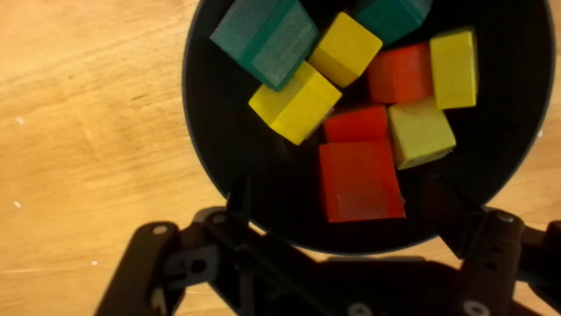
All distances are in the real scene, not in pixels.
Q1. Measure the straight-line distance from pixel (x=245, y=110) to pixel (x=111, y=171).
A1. Estimated: 12.2 centimetres.

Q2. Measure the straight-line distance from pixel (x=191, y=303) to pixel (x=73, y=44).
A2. Estimated: 22.5 centimetres.

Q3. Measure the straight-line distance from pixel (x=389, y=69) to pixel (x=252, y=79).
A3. Estimated: 8.4 centimetres.

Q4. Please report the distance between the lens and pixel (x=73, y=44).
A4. About 21.4 centimetres.

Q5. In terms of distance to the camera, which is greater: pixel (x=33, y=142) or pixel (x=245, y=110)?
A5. That would be pixel (x=33, y=142).

